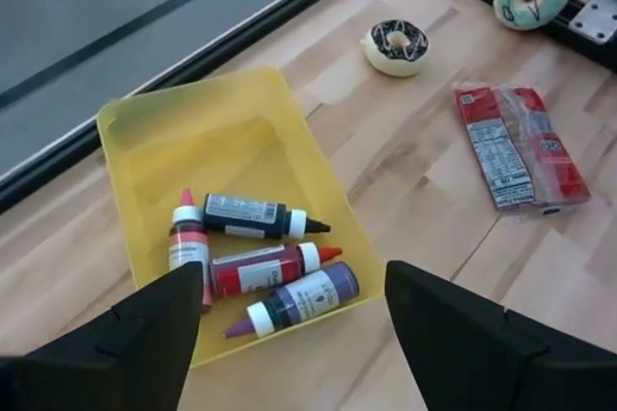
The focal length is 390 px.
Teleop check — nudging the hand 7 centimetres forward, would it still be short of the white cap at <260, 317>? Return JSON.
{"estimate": true}
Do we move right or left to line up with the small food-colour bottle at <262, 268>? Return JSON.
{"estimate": "left"}
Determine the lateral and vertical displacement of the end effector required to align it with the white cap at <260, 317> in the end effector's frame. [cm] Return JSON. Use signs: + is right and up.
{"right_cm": -1.2, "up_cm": -13.7}
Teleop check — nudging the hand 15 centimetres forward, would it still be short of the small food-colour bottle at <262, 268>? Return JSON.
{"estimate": true}
